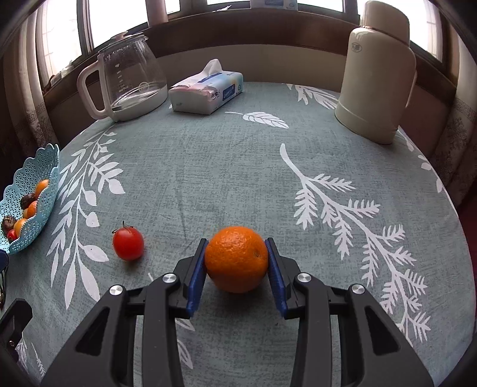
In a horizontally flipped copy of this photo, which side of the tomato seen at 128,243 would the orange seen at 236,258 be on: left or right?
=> Left.
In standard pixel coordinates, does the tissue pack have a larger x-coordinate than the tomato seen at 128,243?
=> Yes.
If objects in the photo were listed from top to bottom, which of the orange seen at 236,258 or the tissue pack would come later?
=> The orange.
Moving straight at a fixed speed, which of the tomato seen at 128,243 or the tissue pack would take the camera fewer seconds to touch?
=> The tomato.
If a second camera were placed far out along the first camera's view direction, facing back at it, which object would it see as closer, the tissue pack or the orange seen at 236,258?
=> The tissue pack.
